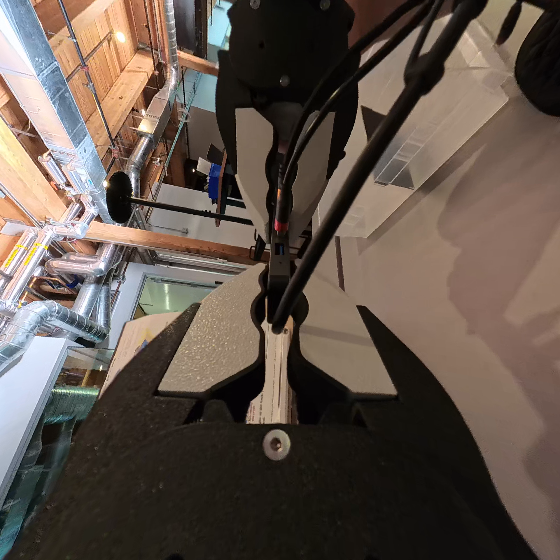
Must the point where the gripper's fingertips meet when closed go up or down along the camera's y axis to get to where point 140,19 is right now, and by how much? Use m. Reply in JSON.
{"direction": "up", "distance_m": 4.991}

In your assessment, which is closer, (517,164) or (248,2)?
(248,2)

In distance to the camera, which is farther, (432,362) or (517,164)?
(432,362)

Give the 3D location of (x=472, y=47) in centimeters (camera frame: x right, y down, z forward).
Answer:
(20.7, -25.0, 25.3)

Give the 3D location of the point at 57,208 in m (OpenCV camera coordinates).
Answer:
(-2.444, -0.778, 2.575)

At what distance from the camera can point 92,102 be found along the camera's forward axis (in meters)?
3.72

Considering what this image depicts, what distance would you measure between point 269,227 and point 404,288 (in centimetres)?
27.7

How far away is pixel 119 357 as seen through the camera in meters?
0.55

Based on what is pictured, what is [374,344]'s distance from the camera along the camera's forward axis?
0.08m

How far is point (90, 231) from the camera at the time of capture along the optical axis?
2.82m

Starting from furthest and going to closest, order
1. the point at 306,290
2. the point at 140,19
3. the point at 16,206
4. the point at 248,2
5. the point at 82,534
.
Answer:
the point at 140,19 > the point at 16,206 > the point at 248,2 > the point at 306,290 > the point at 82,534

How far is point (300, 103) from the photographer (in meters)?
0.16

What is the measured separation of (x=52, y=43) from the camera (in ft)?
7.88

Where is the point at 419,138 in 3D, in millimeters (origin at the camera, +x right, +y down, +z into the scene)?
(173, -175, 291)

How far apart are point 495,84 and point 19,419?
3270mm

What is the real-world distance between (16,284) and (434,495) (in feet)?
10.81

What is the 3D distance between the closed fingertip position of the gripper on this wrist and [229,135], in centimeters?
9.8

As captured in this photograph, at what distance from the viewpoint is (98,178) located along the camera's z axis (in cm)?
275.7

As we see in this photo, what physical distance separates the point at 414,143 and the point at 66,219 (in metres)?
3.54

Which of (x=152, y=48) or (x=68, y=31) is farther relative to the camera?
(x=152, y=48)

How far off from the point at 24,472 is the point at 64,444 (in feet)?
3.00

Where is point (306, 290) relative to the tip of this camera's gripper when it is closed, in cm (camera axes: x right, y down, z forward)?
(1.3, 1.3, -4.1)

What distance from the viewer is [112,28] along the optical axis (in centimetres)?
392.1

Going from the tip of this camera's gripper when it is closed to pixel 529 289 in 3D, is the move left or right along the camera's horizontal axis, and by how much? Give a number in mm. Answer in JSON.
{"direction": "right", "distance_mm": 227}

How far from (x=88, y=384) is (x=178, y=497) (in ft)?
18.15

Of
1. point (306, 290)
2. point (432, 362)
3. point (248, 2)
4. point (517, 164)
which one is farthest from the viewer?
point (432, 362)

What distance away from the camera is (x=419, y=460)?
0.05 metres
